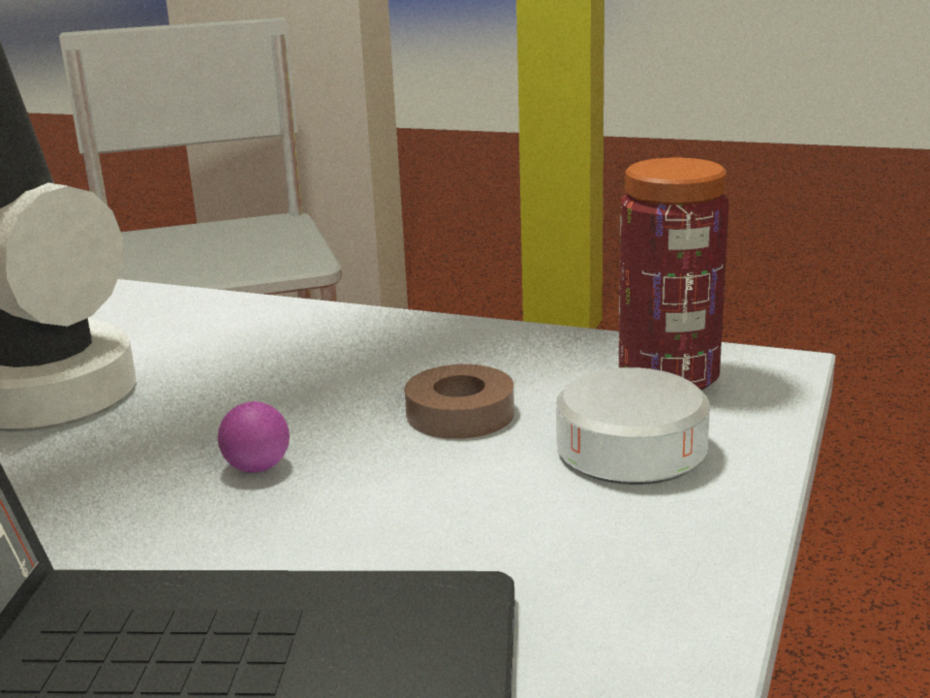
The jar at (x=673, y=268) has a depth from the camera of 65.7 centimeters.
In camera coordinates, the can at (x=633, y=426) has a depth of 58.3 centimeters.
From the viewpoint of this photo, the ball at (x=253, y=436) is 60.3 centimeters away.
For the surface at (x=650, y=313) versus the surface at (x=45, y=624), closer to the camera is the surface at (x=45, y=624).
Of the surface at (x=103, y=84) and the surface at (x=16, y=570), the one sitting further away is the surface at (x=103, y=84).
